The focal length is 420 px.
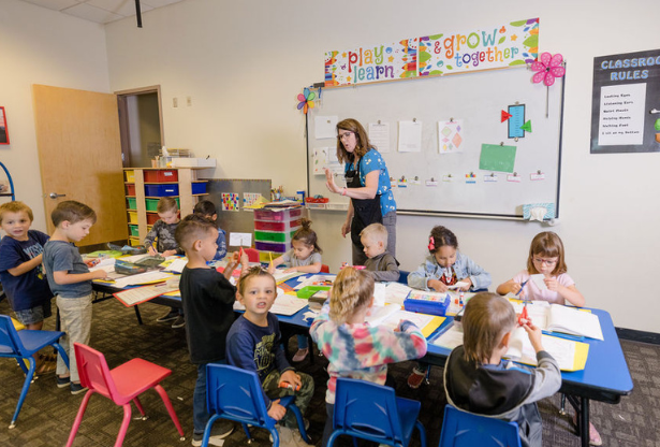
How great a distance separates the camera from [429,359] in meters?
1.50

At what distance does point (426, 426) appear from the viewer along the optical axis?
208cm

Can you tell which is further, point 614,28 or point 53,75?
point 53,75

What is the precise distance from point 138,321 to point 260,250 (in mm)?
1306

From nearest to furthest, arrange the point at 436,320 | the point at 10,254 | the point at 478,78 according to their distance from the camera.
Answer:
the point at 436,320, the point at 10,254, the point at 478,78

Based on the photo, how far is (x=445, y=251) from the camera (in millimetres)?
2275

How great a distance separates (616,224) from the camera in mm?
3014

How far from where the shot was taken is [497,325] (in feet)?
3.99

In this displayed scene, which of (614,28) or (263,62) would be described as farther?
(263,62)

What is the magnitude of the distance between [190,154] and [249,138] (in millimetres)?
910

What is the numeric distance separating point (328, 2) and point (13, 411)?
3.87m

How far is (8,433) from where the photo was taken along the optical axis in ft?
6.94

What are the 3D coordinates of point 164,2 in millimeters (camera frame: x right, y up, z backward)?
(-1900, 2536, -4914)

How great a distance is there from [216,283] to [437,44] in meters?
2.72

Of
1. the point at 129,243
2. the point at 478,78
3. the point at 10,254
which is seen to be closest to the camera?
the point at 10,254

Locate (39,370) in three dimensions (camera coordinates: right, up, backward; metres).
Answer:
(-1.88, -0.95, -2.75)

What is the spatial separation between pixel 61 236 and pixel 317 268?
1464 millimetres

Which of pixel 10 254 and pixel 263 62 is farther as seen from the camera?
pixel 263 62

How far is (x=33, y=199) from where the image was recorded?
5018 millimetres

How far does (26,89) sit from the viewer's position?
494 cm

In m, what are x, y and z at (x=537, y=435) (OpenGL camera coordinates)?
(0.68, -0.69, -1.37)

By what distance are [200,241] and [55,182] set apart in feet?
13.7

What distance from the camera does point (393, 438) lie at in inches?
55.3
